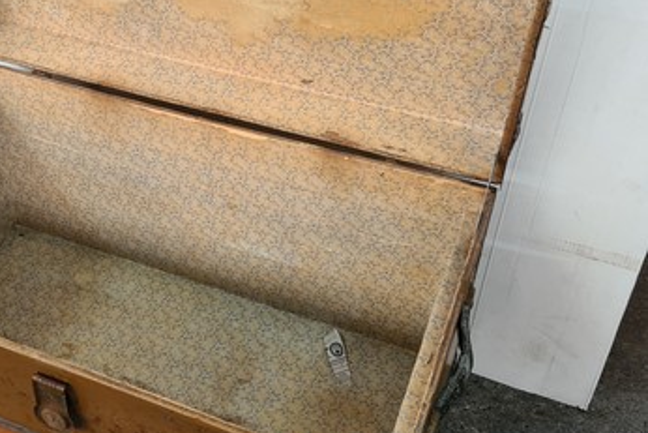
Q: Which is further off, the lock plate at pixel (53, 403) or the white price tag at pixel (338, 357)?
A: white price tag
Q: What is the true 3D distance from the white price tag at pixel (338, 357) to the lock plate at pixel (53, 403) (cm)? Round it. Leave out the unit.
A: 50
